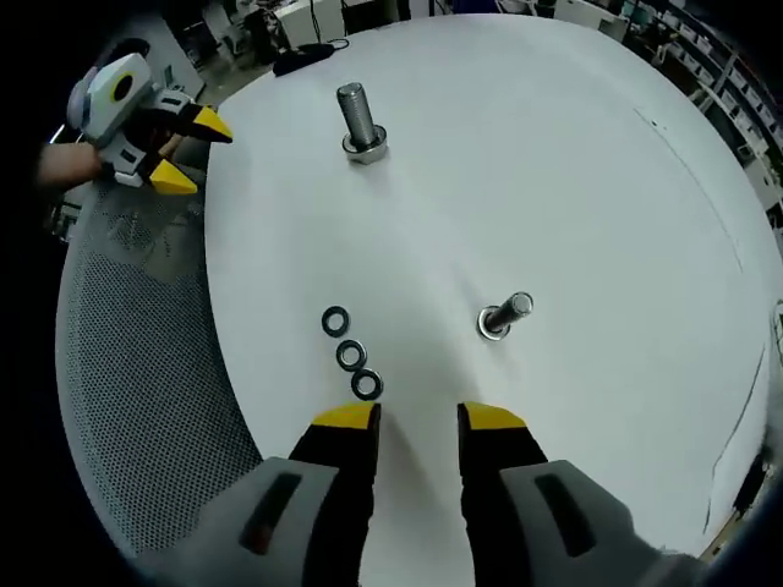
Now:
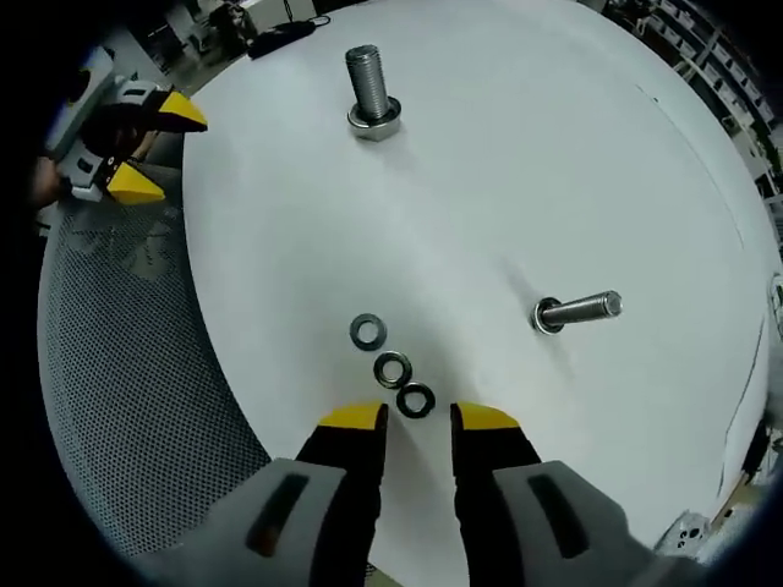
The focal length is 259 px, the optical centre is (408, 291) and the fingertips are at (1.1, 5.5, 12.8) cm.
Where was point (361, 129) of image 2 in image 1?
[352, 153]
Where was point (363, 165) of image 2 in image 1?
[354, 185]
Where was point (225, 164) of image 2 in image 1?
[244, 172]
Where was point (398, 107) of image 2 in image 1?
[383, 134]
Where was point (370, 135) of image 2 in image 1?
[360, 159]
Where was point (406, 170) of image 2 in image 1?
[387, 190]
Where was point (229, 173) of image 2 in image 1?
[247, 181]
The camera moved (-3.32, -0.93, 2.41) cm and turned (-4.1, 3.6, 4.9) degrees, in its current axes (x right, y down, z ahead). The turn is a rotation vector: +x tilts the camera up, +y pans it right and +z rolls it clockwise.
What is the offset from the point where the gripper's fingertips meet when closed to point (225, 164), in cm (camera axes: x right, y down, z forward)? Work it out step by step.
Same point in image 1: (244, 172)
Lens distortion: too large to triangulate
Estimated depth ≈ 17.3 cm
Right of the camera ≈ -16.9 cm
Down from the camera ≈ -11.7 cm
From the fingertips = (right, down, depth) − fingertips = (-16.9, -11.7, 17.3) − (1.1, 5.5, 12.8) = (-18.0, -17.2, 4.5) cm
Between the fingers? no
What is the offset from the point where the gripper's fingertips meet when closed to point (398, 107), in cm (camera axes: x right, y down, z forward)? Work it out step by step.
Same point in image 1: (383, 134)
Lens distortion: too large to triangulate
Estimated depth ≈ 14.1 cm
Right of the camera ≈ -0.7 cm
Down from the camera ≈ -12.3 cm
From the fingertips = (right, down, depth) − fingertips = (-0.7, -12.3, 14.1) − (1.1, 5.5, 12.8) = (-1.8, -17.8, 1.3) cm
Between the fingers? no
